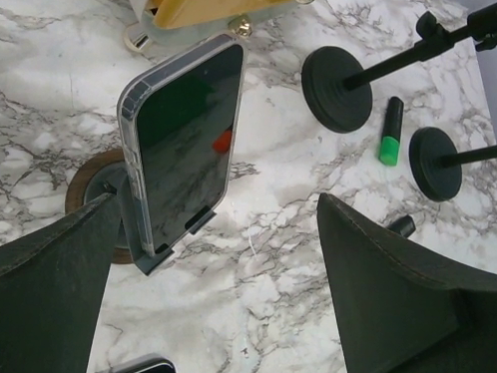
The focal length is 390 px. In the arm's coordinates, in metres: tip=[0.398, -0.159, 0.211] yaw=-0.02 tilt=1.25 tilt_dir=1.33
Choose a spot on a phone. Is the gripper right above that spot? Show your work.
Phone: pixel (178, 109)
Going straight down, the gripper lands at: (137, 226)
Error right in the image ≈ -0.007 m (as if seen from straight overhead; perspective puts the point's pixel right of the landing spot)
Error up in the image ≈ 0.047 m
Image right, in the arm's axes = (cos(yaw), sin(yaw)) = (cos(-0.02), sin(-0.02)) = (1.000, -0.020)
Image up, in the arm's axes = (-sin(yaw), cos(yaw)) = (0.020, 1.000)
Move = error right × image right + error up × image up = -0.007 × (1.000, -0.020) + 0.047 × (0.020, 1.000) = (-0.006, 0.047) m
Target = tip + move = (0.398, -0.159) + (-0.006, 0.047) = (0.392, -0.112) m
Length of the move = √((-0.006)² + 0.047²) = 0.047 m
Lined up (within 0.02 m)? 0.047 ≥ 0.02, so no
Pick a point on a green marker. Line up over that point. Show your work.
Green marker: pixel (390, 138)
Going straight down, the gripper lands at: (137, 226)
Error right in the image ≈ 0.363 m
Error up in the image ≈ 0.149 m
Image right, in the arm's axes = (cos(yaw), sin(yaw)) = (cos(-0.02), sin(-0.02)) = (1.000, -0.020)
Image up, in the arm's axes = (-sin(yaw), cos(yaw)) = (0.020, 1.000)
Move = error right × image right + error up × image up = 0.363 × (1.000, -0.020) + 0.149 × (0.020, 1.000) = (0.366, 0.142) m
Target = tip + move = (0.398, -0.159) + (0.366, 0.142) = (0.764, -0.017) m
Length of the move = √(0.366² + 0.142²) = 0.393 m
Lined up before the move (within 0.02 m)? 0.393 ≥ 0.02, so no
